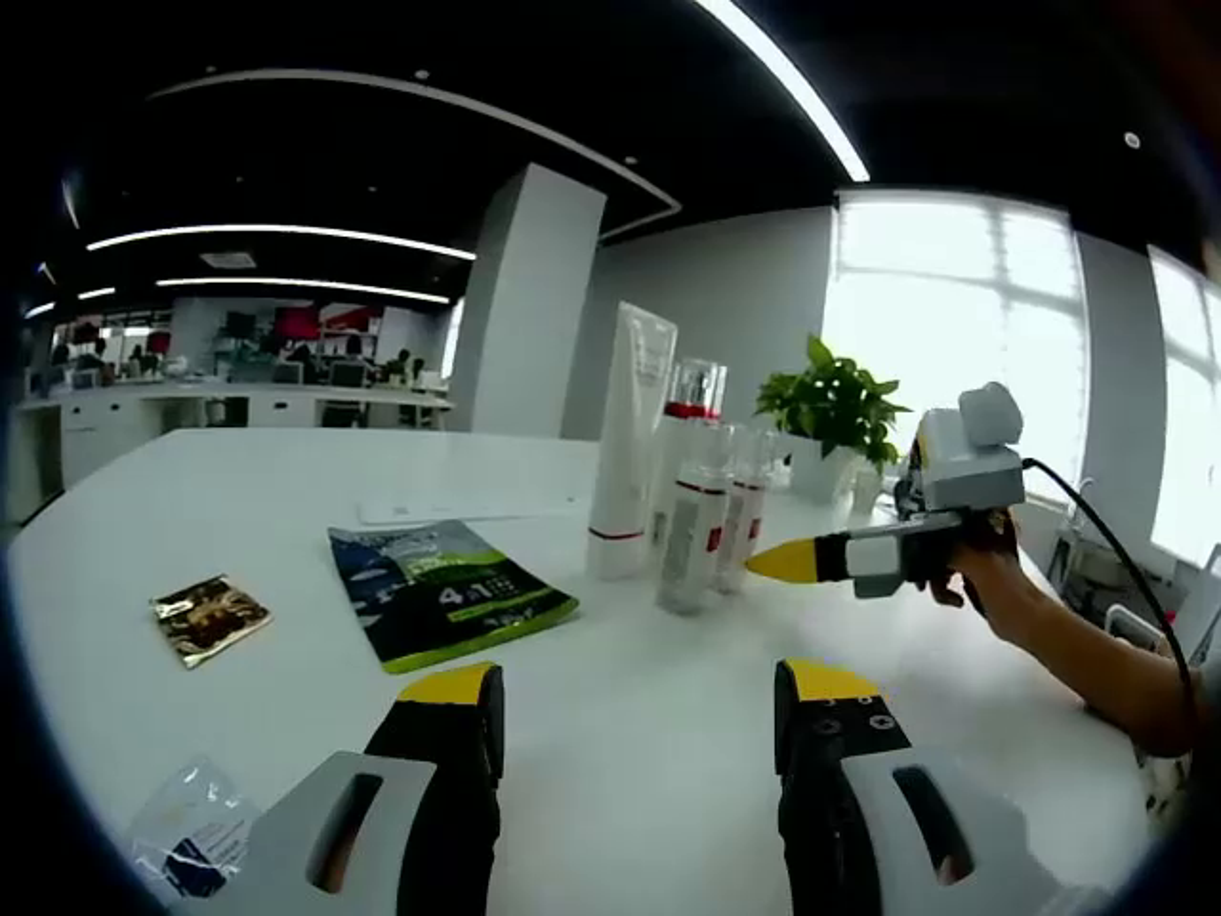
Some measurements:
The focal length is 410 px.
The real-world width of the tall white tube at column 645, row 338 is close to 3.6 centimetres.
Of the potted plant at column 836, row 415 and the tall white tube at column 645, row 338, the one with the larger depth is the potted plant.
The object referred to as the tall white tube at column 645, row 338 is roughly 18.1 centimetres long.
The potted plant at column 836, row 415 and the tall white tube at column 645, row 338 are 71.0 centimetres apart.
